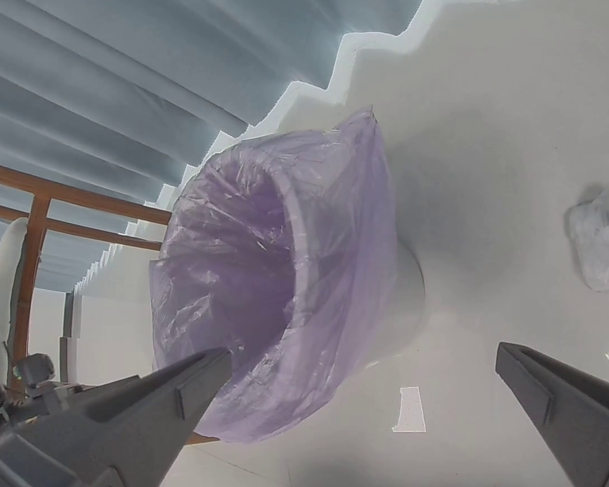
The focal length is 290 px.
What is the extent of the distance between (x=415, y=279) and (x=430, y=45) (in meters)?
0.40

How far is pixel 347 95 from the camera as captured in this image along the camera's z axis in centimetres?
50.9

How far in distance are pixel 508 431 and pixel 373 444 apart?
7.23 inches

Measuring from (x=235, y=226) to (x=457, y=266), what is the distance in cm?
26.2

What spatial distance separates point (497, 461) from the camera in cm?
24.3

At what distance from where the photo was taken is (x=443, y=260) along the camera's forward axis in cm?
33.5

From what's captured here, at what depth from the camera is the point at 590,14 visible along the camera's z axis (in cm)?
20.2

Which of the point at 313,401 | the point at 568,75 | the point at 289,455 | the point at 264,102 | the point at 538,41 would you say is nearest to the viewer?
the point at 313,401

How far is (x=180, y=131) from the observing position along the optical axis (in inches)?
27.86

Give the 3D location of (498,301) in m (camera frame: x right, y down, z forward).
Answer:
(0.216, 0.071, 0.280)

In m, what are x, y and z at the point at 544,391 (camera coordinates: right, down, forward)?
(0.062, 0.043, 0.058)

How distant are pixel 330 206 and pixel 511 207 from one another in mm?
244

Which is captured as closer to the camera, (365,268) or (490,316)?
(365,268)

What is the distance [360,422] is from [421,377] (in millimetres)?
120

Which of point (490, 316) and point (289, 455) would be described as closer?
point (490, 316)

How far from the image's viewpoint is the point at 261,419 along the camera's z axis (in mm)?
168

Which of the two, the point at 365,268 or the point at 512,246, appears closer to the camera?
the point at 365,268

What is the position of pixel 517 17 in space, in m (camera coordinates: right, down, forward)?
(0.317, -0.351, 0.286)

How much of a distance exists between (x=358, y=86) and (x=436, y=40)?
6.64 inches

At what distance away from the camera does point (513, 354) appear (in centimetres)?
7.7

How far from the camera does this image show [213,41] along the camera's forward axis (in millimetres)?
477

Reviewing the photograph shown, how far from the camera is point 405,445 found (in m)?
0.33

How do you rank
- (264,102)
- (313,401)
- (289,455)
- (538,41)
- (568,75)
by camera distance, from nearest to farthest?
(313,401)
(568,75)
(538,41)
(289,455)
(264,102)
